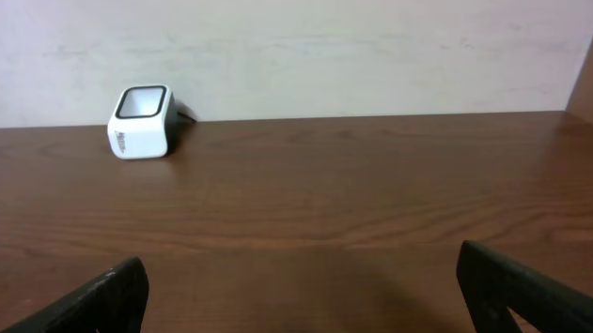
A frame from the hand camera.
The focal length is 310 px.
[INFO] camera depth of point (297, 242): 32.9 centimetres
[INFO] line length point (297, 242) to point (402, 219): 12.8 centimetres
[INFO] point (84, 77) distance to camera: 56.2 centimetres
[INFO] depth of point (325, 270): 29.7 centimetres
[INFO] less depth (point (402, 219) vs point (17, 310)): Point (17, 310)
